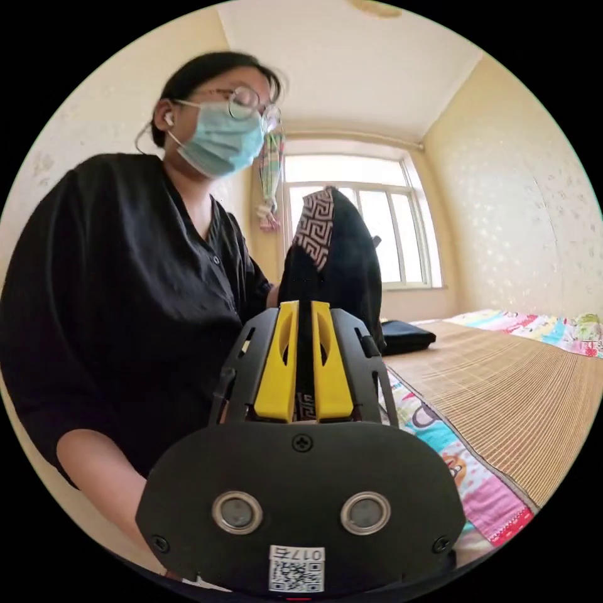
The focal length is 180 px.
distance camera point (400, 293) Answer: Somewhere near 166 centimeters.
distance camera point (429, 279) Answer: Somewhere near 179 centimeters.
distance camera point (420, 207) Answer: Somewhere near 174 centimeters.
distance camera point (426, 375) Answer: Somewhere near 41 centimeters.
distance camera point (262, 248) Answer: Somewhere near 166 centimeters.
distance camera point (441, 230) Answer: Somewhere near 159 centimeters.
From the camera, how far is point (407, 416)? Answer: 29 centimeters from the camera.
